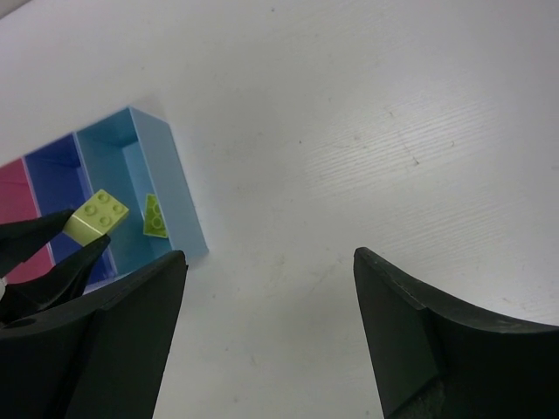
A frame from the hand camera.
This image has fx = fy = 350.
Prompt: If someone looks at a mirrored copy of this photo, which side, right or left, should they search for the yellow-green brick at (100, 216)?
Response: right

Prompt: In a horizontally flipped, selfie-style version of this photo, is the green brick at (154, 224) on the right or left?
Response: right

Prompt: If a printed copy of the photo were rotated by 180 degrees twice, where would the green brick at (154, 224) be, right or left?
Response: left

